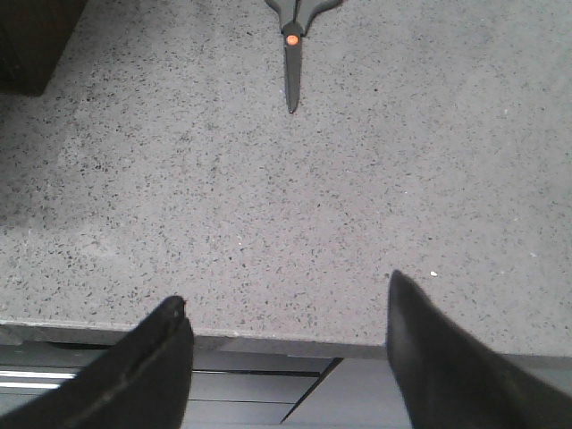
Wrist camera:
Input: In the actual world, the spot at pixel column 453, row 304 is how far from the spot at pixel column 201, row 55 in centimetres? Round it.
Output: 28 cm
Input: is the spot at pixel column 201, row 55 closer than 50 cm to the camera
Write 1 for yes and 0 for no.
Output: 1
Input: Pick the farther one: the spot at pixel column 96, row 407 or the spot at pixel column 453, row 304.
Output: The spot at pixel column 453, row 304
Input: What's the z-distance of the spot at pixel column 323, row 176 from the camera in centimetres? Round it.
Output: 33 cm
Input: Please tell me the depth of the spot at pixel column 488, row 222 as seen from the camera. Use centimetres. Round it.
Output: 32 cm
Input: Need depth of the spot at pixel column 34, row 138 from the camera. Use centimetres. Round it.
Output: 32 cm
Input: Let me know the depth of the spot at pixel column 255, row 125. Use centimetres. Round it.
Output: 35 cm
